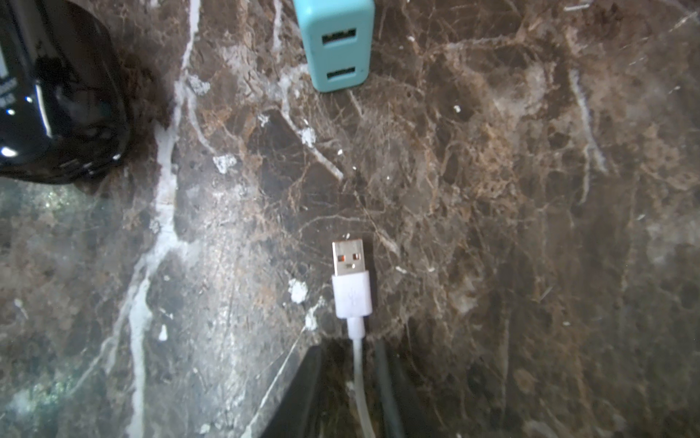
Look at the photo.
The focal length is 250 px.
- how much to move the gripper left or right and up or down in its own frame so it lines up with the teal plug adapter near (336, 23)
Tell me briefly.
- You'd move 5 millimeters left and 106 millimeters up.
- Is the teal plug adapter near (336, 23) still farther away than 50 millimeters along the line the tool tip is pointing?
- no
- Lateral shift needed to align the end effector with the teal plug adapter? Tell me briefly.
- That's 5 millimeters left.
